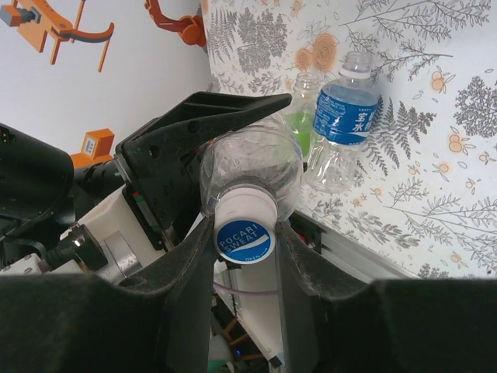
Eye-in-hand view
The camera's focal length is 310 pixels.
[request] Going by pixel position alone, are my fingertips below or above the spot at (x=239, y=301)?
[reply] The fingertips appear above the spot at (x=239, y=301) in the picture.
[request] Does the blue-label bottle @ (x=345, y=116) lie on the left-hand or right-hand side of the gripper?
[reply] My answer: right.
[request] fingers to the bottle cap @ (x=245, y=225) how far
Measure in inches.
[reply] Roughly 0.7in.
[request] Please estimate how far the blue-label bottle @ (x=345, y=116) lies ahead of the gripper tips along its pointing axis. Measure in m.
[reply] It's 0.176m.
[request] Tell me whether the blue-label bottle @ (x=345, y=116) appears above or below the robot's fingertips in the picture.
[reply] In the picture, the blue-label bottle @ (x=345, y=116) is above the robot's fingertips.
